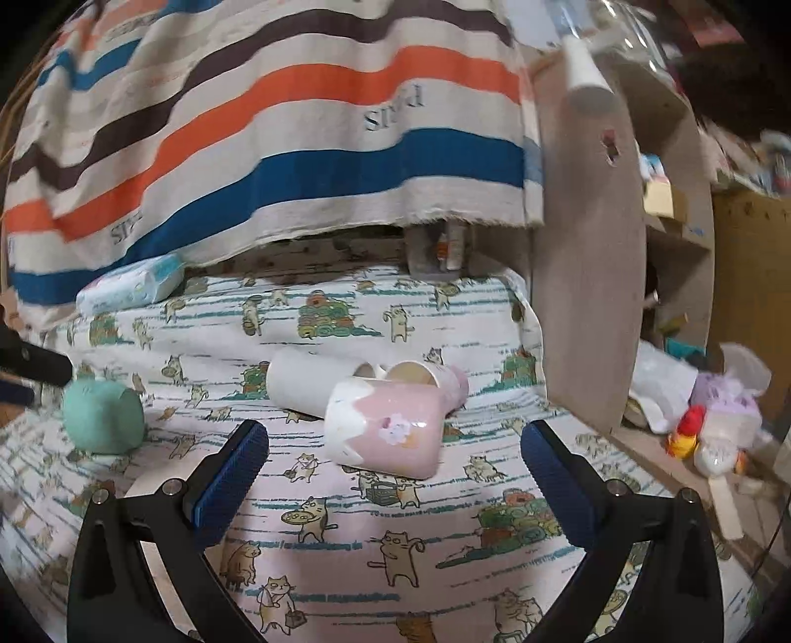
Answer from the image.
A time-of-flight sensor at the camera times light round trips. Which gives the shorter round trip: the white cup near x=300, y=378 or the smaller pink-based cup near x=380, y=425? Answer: The smaller pink-based cup.
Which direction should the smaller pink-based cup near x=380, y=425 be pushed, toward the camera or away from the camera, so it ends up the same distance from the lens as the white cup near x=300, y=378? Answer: Away from the camera.
